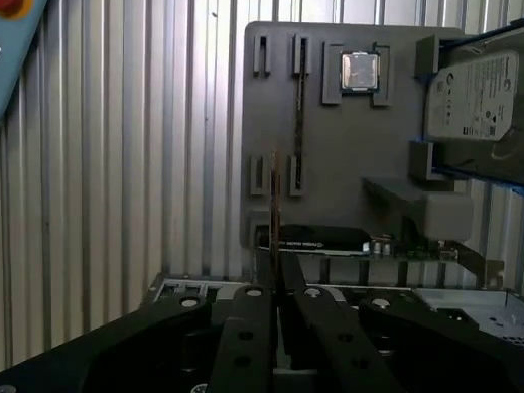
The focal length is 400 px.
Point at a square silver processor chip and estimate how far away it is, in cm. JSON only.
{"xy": [360, 66], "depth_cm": 35.6}
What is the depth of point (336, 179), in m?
0.377
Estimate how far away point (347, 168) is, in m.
0.376
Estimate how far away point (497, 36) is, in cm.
27.4
